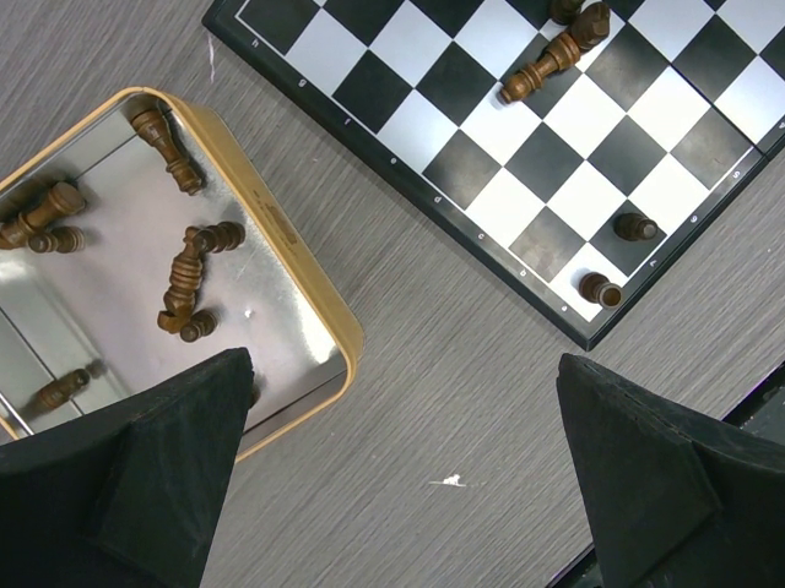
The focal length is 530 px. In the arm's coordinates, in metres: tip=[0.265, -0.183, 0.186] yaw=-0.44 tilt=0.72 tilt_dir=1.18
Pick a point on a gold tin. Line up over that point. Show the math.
Gold tin: at (27, 315)
Going straight down, the gripper lands at: (418, 281)
Error right in the picture: about -0.245 m
Error up in the picture: about -0.021 m
Picture right, in the arm's axes = (cos(yaw), sin(yaw)) = (cos(-0.44), sin(-0.44)) = (0.905, -0.426)
Picture up, in the arm's axes = (-sin(yaw), cos(yaw)) = (0.426, 0.905)
Move = error right * picture right + error up * picture up = -0.245 * (0.905, -0.426) + (-0.021) * (0.426, 0.905) = (-0.231, 0.085) m
Target = tip + move = (0.265, -0.183) + (-0.231, 0.085) = (0.034, -0.098) m
Length of the move = sqrt((-0.231)^2 + 0.085^2) = 0.246 m
Lined up to begin with (within 0.02 m)? 0.246 >= 0.02, so no
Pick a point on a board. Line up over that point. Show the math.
Board: at (648, 131)
Going straight down, the gripper lands at: (418, 281)
Error right in the picture: about 0.123 m
Error up in the picture: about 0.084 m
Picture right, in the arm's axes = (cos(yaw), sin(yaw)) = (cos(-0.44), sin(-0.44)) = (0.905, -0.426)
Picture up, in the arm's axes = (-sin(yaw), cos(yaw)) = (0.426, 0.905)
Move = error right * picture right + error up * picture up = 0.123 * (0.905, -0.426) + 0.084 * (0.426, 0.905) = (0.147, 0.024) m
Target = tip + move = (0.265, -0.183) + (0.147, 0.024) = (0.412, -0.159) m
Length of the move = sqrt(0.147^2 + 0.024^2) = 0.149 m
Lined up to begin with (within 0.02 m)? 0.149 >= 0.02, so no
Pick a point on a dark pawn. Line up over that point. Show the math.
Dark pawn: at (634, 227)
Going straight down, the gripper lands at: (418, 281)
Error right in the picture: about 0.116 m
Error up in the picture: about 0.033 m
Picture right, in the arm's axes = (cos(yaw), sin(yaw)) = (cos(-0.44), sin(-0.44)) = (0.905, -0.426)
Picture up, in the arm's axes = (-sin(yaw), cos(yaw)) = (0.426, 0.905)
Move = error right * picture right + error up * picture up = 0.116 * (0.905, -0.426) + 0.033 * (0.426, 0.905) = (0.119, -0.020) m
Target = tip + move = (0.265, -0.183) + (0.119, -0.020) = (0.384, -0.203) m
Length of the move = sqrt(0.119^2 + (-0.020)^2) = 0.121 m
Lined up to begin with (within 0.02 m)? 0.121 >= 0.02, so no
